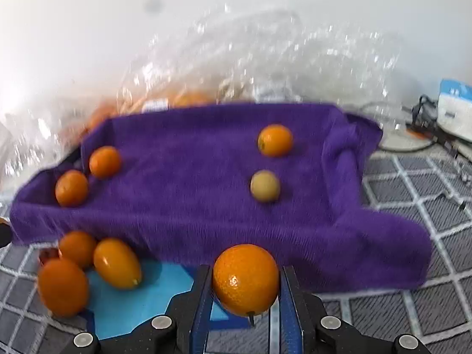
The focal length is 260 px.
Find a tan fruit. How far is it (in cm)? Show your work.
Pixel: (265, 185)
Edge pixels: (265, 170), (265, 203)
Apparent size = 203 - 170 = 33 px
Physical size: about 2.6 cm
Distance = focal length * physical size / apparent size = 260 * 2.6 / 33 = 20.5 cm
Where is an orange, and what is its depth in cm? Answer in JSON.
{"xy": [246, 280], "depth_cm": 10.3}
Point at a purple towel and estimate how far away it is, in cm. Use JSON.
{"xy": [198, 190], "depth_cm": 23.5}
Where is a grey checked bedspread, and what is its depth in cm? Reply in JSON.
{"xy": [431, 342], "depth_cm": 10.8}
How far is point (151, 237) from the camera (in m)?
0.168
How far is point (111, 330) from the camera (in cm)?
14.4
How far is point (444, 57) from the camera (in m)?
0.321
